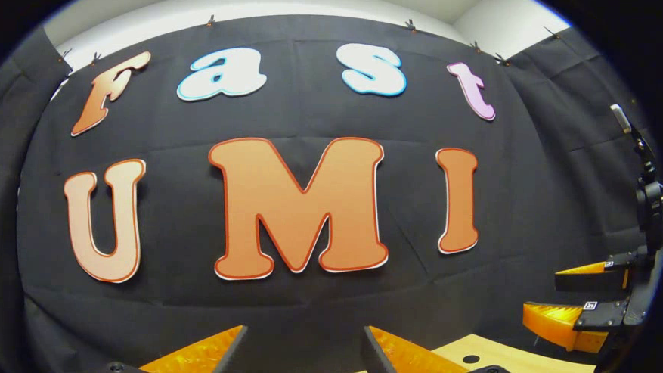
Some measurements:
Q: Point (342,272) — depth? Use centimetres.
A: 51.7 cm.
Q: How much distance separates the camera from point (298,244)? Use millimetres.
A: 486 mm.
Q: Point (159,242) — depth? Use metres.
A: 0.404 m.
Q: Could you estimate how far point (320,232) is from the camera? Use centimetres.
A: 50.6 cm.
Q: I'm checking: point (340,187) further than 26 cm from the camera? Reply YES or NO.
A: YES.
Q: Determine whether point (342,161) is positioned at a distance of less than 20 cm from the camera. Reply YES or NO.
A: NO.
